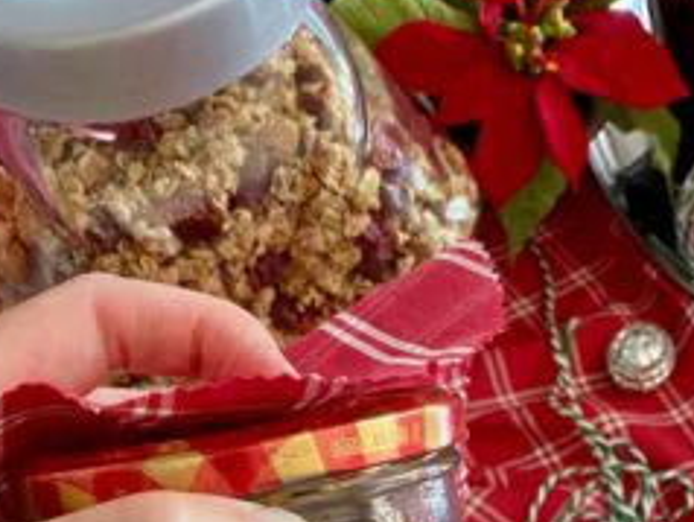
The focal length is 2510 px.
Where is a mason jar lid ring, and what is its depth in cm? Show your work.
Pixel: (249, 456)
Endpoints: (27, 491), (459, 421)
Apparent size = √((459 − 27)² + (491 − 421)²) = 438 px
Actual size ≈ 7.6 cm
Distance = focal length × actual size / apparent size = 2510 × 7.6 / 438 = 43.6 cm
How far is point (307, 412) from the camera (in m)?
0.44
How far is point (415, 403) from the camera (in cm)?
44.7
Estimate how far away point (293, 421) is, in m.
0.44
